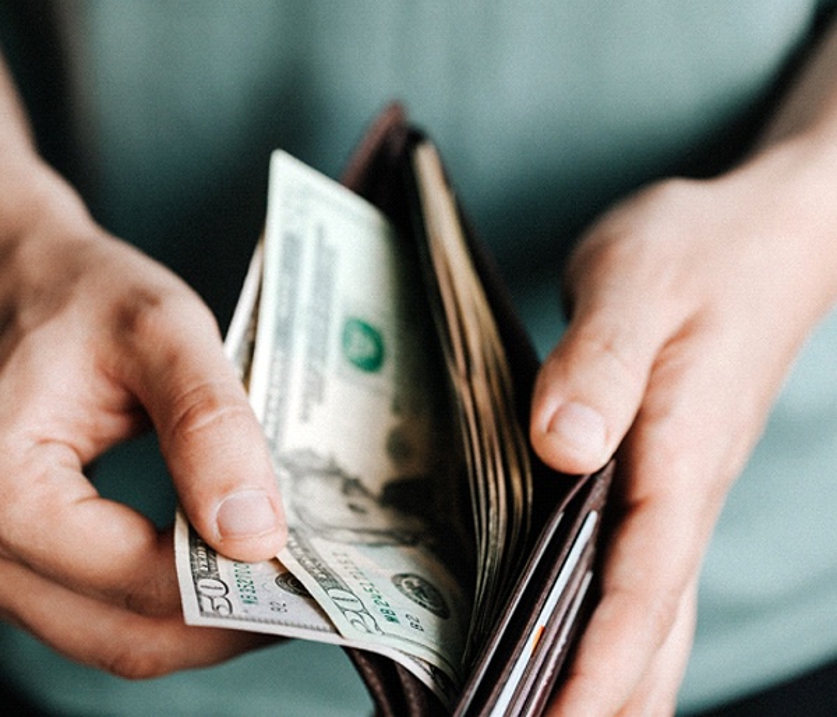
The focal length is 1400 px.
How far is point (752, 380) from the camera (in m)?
0.39
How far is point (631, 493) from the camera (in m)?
0.36
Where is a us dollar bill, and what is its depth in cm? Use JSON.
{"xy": [343, 442], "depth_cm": 40.6}
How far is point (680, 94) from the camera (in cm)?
46.2
